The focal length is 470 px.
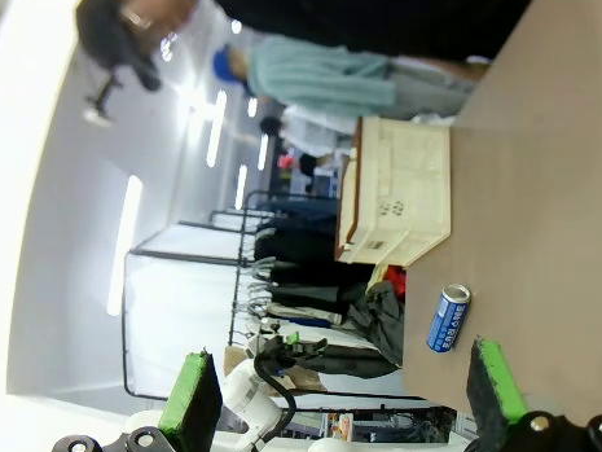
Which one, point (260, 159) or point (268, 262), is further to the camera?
point (260, 159)

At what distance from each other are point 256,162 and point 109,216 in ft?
5.422

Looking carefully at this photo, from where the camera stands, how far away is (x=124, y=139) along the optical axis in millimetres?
2763

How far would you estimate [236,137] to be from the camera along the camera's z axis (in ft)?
13.107

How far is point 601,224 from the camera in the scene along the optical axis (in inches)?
16.83

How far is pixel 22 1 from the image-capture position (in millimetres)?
2173

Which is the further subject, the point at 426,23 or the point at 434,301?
the point at 434,301

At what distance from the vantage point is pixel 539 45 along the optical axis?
581 millimetres

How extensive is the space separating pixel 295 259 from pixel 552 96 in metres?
1.536

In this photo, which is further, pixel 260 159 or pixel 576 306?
pixel 260 159

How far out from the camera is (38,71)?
6.901 ft

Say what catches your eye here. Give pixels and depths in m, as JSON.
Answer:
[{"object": "can", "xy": [448, 319], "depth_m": 0.815}, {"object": "basket", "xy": [403, 189], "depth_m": 0.950}]

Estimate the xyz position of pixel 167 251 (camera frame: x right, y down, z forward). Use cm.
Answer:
(-69.6, 13.7, 243.4)

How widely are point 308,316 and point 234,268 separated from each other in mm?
591

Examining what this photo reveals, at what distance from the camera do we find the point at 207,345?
7.566 ft

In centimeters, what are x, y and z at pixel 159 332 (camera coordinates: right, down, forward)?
(-71.1, 53.4, 230.4)

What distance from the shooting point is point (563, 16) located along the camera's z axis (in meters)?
0.505

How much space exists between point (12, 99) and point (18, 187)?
19.21 inches
